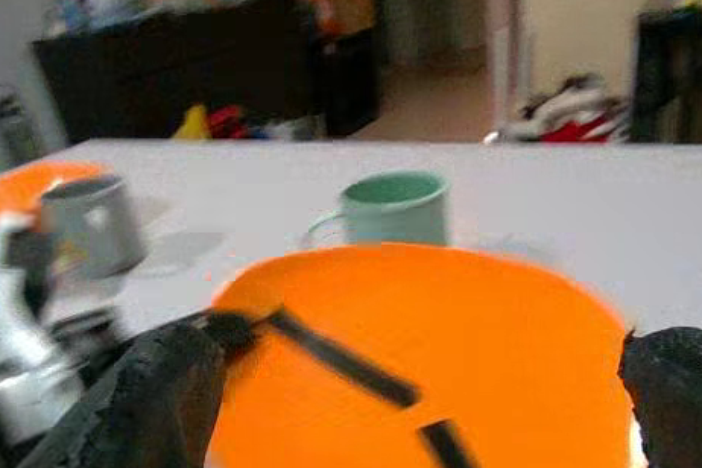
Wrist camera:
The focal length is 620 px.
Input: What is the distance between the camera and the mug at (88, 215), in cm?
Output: 55.4
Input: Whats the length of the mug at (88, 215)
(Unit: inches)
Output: 3.9
